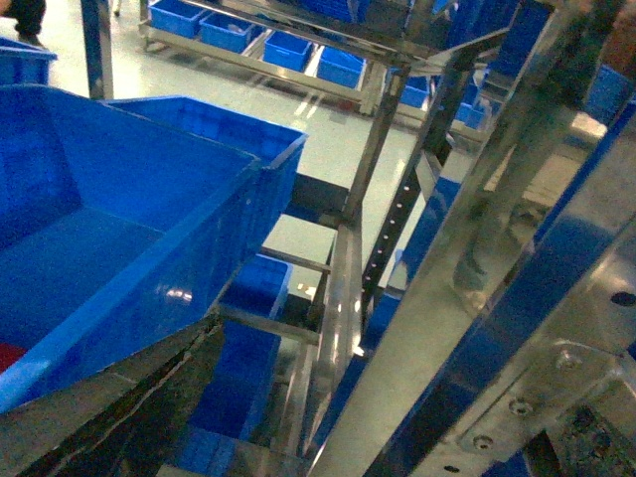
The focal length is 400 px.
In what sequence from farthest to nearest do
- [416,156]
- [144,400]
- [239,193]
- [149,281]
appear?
[416,156]
[239,193]
[149,281]
[144,400]

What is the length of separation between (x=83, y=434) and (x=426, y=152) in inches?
29.86

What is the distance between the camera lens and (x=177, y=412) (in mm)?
81

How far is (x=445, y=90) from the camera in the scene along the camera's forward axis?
72.1cm

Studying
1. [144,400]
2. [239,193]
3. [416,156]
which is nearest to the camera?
[144,400]

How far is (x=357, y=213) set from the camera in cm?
102.7

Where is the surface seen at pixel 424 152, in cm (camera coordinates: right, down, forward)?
(19.2, -18.5, 74.9)

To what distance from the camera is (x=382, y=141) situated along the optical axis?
3.076ft

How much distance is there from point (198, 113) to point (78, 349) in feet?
2.639

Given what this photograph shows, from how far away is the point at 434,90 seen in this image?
0.756 meters

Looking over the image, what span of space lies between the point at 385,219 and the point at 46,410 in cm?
79.1

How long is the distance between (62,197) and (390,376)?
1.983 feet

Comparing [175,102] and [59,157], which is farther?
[175,102]

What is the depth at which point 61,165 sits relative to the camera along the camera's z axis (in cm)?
59.1

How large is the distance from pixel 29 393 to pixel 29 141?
0.499 meters

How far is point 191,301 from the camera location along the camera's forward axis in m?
0.424

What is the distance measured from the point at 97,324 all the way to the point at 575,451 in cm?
23.6

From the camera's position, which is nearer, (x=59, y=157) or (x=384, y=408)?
(x=384, y=408)

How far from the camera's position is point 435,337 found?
201 mm

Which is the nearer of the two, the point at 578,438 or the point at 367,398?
the point at 578,438

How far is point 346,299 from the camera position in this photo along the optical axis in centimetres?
78.8

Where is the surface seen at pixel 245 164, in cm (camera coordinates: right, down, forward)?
(-10.0, -11.2, 51.7)

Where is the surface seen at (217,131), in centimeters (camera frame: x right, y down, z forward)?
(-25.3, -28.7, 95.6)
